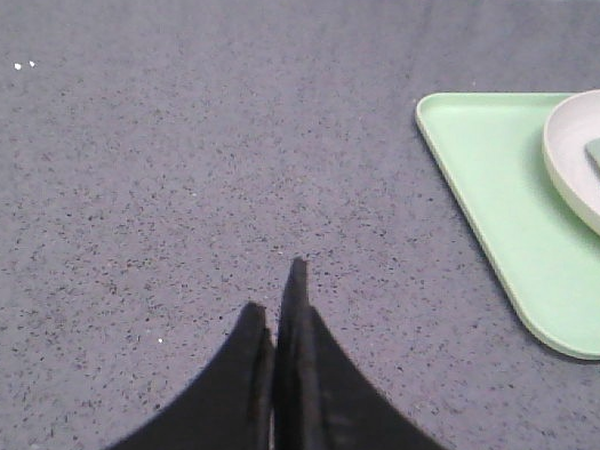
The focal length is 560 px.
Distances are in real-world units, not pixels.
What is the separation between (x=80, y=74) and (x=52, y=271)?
0.225 meters

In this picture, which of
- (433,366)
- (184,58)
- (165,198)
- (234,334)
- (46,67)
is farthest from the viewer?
(184,58)

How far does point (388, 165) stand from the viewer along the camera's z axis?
44.2cm

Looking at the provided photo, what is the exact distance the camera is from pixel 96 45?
52.5 cm

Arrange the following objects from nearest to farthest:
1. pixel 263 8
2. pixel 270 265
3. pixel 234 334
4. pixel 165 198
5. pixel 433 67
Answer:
pixel 234 334 → pixel 270 265 → pixel 165 198 → pixel 433 67 → pixel 263 8

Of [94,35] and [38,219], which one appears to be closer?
[38,219]

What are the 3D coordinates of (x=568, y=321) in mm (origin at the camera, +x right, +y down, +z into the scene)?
(161, 58, 345)

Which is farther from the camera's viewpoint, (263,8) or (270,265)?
(263,8)

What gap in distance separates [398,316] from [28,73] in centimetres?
37.3

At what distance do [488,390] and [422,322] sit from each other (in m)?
0.051

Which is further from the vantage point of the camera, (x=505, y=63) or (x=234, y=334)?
(x=505, y=63)

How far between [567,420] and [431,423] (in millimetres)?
74

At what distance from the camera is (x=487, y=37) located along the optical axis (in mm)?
632

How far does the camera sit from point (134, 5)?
59.4 cm

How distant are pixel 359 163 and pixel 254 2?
0.971 feet

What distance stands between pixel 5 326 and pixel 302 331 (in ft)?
0.839

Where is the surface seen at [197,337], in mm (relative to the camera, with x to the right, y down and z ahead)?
(-57, 62, 310)

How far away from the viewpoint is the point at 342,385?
0.283 ft

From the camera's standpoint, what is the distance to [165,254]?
0.351 meters

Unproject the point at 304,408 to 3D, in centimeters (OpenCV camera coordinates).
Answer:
(0.1, 2.7, 8.4)

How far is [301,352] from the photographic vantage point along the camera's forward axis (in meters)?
0.098

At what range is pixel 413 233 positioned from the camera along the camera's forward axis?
1.276 ft

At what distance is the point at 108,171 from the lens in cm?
40.0
